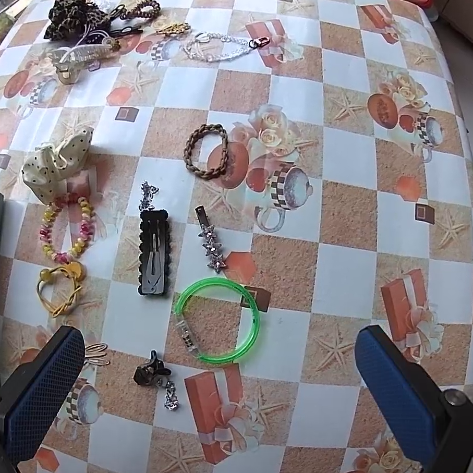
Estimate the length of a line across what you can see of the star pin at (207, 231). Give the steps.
Real size ≈ 6.6 cm
Edge pixels: (199, 206), (220, 273)
Size in pixels = √((220 − 199)² + (273 − 206)²) = 70 px
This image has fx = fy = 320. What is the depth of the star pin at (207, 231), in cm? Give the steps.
Distance from the camera = focal length × real size ÷ size in pixels = 320 × 6.6 ÷ 70 = 30.2 cm
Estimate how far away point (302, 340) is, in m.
0.279
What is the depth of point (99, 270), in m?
0.303
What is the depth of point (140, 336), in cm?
28.7
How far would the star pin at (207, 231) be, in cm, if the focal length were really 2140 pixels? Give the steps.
Distance from the camera = focal length × real size ÷ size in pixels = 2140 × 6.6 ÷ 70 = 201.8 cm
